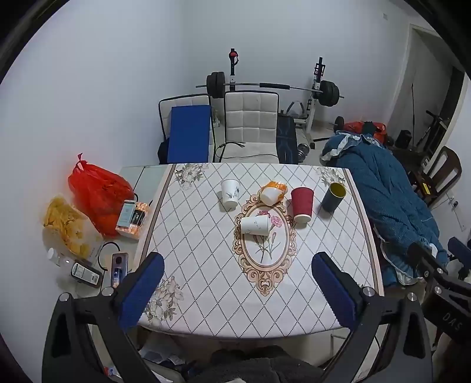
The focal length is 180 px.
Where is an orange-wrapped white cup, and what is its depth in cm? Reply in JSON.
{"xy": [273, 192], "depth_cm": 61.6}
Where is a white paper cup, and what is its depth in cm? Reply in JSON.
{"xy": [255, 225], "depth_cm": 54.6}
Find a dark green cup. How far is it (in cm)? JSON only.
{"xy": [336, 193], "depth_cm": 59.0}
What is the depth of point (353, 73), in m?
1.578
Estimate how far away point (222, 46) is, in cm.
155.9
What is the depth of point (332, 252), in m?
0.537
